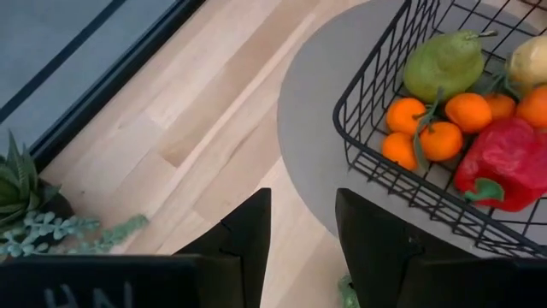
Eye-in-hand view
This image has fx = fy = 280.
1. If we cropped this photo down to only its left half, would the pear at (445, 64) still be in it?
no
2. Viewing this photo on a small screen that starts at the top and scrolls down, which of the pear or the red bell pepper at (500, 179) comes into view last?
the red bell pepper
3. Which sideways error, left or right from the camera's view, does the red bell pepper at (500, 179) have when the gripper is the reference?
right
